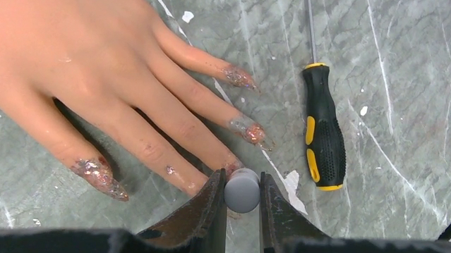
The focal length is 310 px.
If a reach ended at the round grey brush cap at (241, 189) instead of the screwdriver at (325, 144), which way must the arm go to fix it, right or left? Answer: right
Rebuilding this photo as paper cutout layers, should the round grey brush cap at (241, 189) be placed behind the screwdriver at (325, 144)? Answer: no
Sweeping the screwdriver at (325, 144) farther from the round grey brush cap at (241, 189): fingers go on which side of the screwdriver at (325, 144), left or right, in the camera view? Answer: left
